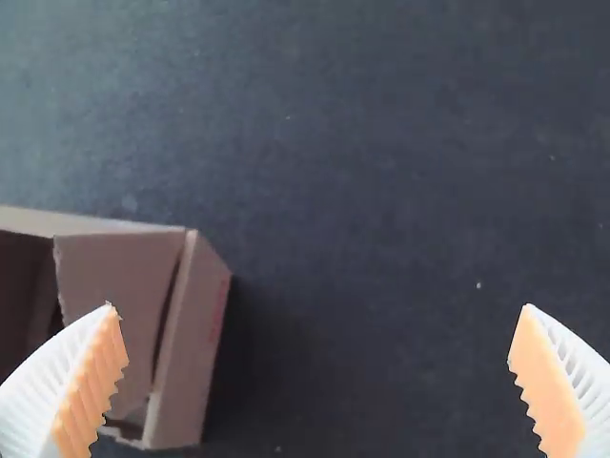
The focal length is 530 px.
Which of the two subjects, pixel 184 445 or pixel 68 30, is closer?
pixel 184 445

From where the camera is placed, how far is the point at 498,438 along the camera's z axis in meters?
0.310

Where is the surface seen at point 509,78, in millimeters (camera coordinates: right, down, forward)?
(172, -141, 409)

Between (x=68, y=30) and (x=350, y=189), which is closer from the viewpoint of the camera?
(x=350, y=189)

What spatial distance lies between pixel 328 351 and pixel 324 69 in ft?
0.771

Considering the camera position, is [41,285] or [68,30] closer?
[41,285]

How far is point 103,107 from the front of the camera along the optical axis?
441 mm

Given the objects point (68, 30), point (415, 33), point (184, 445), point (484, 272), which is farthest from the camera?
point (68, 30)

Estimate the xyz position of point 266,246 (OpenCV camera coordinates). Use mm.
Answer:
(-33, 4, 376)

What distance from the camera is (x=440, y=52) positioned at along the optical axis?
0.424 m

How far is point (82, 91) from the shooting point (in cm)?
45.3

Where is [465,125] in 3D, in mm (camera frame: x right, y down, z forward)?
(122, -92, 395)

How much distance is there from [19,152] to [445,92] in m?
0.403

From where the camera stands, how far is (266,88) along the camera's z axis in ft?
1.399

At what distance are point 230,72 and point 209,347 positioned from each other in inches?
9.49

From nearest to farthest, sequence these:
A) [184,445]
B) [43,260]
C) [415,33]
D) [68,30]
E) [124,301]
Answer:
[124,301]
[184,445]
[43,260]
[415,33]
[68,30]

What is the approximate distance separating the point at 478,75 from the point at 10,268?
41.6cm

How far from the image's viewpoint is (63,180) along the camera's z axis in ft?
1.367

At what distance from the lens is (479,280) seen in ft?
1.151

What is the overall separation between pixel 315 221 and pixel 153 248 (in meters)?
0.144

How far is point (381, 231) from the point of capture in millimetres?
371

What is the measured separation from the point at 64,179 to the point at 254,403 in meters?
0.257

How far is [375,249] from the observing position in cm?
36.7
